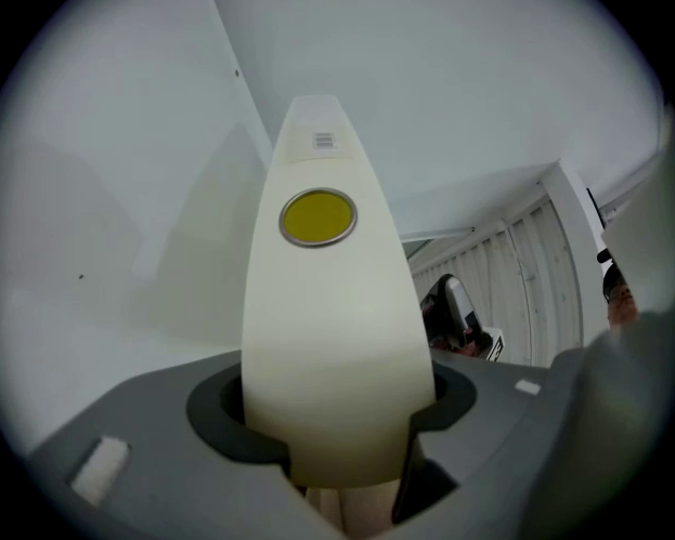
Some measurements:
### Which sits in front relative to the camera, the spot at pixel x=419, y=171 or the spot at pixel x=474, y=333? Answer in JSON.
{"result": "spot at pixel x=474, y=333"}

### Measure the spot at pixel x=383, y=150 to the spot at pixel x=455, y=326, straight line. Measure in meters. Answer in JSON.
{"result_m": 0.668}

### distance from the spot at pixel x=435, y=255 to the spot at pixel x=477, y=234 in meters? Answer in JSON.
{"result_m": 0.863}

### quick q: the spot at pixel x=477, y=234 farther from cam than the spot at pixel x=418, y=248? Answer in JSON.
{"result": false}

